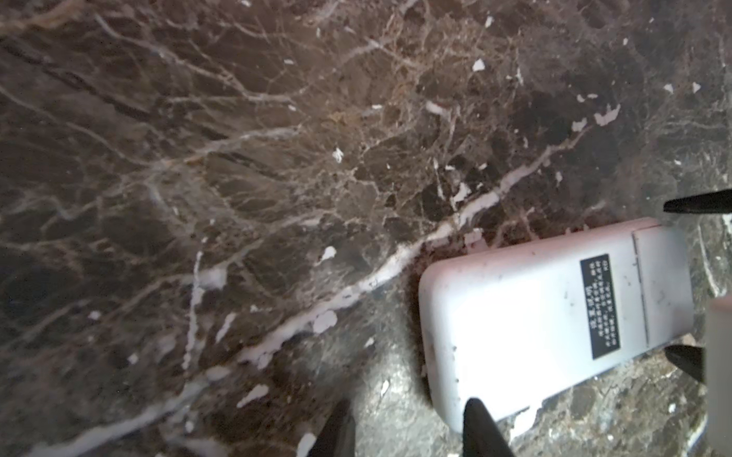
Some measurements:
(1) How far does the remote control at <540, 327> lie from the point of view of this shot? A rough figure will do.
Solution: 12 centimetres
(2) Estimate how far the remote control at <540, 327> lies from the marble table at <187, 132> in the physical scene. A rough figure will do.
Solution: 13 centimetres
(3) how far is it the point at <167, 65> to the point at <117, 260>
A rough figure will do.
Solution: 5 centimetres
(4) Measure the point at <17, 316> to the point at <424, 394>, straight line. A rough figure will do.
Solution: 12 centimetres
(5) I want to know how far the point at <305, 201> is from the camera. A rough figure will do.
Solution: 12 centimetres
